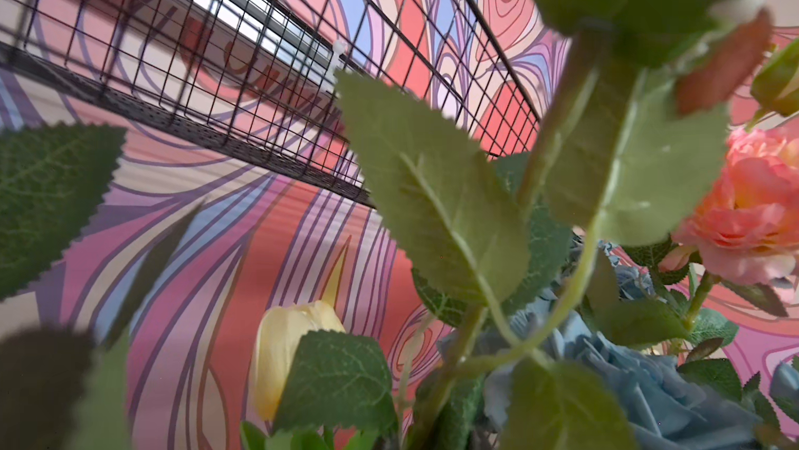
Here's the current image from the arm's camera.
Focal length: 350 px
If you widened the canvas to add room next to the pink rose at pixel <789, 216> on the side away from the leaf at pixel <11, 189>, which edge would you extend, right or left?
Right.
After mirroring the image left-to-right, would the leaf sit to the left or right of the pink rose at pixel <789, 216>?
Right.
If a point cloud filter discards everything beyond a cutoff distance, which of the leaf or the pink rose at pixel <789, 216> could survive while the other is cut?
The leaf.
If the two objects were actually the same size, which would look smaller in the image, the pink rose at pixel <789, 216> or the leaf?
The pink rose.
